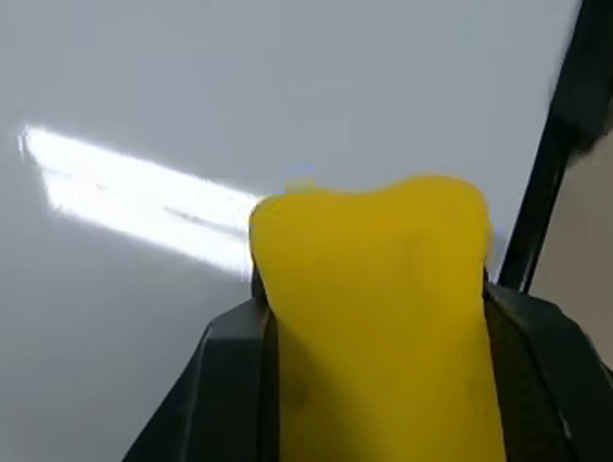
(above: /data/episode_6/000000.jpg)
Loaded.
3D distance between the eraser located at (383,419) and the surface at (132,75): 8 cm
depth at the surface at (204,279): 12 cm
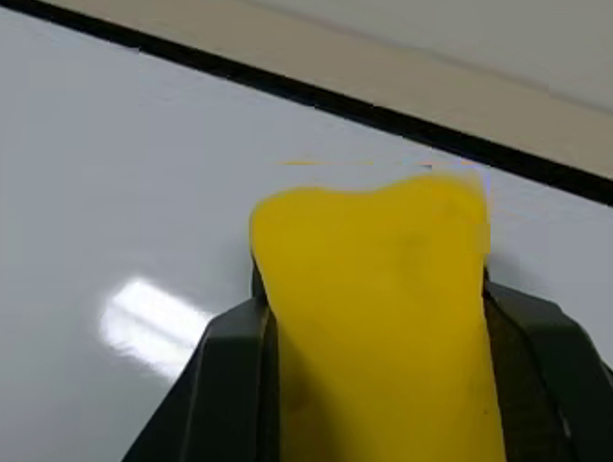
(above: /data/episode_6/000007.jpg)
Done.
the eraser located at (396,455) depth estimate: 9 cm
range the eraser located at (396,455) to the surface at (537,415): 2 cm
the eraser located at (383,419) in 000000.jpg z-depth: 9 cm
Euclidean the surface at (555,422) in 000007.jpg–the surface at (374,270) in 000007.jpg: 4 cm
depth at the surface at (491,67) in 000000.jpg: 13 cm
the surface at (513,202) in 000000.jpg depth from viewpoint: 12 cm
